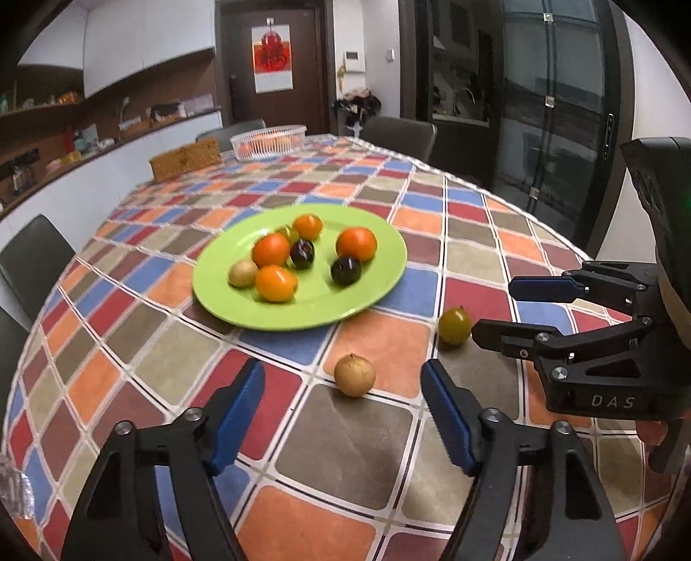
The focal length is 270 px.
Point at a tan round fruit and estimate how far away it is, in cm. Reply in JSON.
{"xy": [353, 373], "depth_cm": 15.3}
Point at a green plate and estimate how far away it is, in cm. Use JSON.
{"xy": [320, 302], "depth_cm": 21.4}
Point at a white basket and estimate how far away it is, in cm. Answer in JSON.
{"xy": [274, 141], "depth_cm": 71.8}
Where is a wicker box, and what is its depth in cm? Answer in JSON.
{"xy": [200, 154], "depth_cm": 71.7}
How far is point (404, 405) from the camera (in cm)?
15.6
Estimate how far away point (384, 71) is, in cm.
153.4
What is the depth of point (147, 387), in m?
0.16
